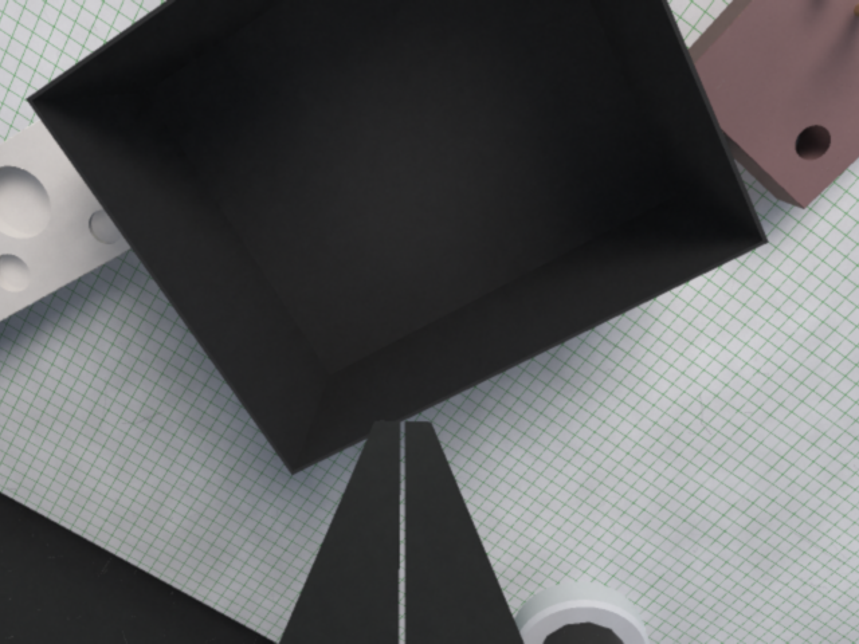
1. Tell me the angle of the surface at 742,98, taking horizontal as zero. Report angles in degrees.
0 degrees.
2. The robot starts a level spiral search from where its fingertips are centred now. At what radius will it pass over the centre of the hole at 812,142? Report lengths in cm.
18.6 centimeters.
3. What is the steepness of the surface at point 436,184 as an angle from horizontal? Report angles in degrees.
0 degrees.
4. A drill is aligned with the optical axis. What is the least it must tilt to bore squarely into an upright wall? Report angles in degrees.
70 degrees.
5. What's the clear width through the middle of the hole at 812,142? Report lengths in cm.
1.7 centimeters.
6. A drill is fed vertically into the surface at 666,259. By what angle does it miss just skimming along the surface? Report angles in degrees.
0 degrees.
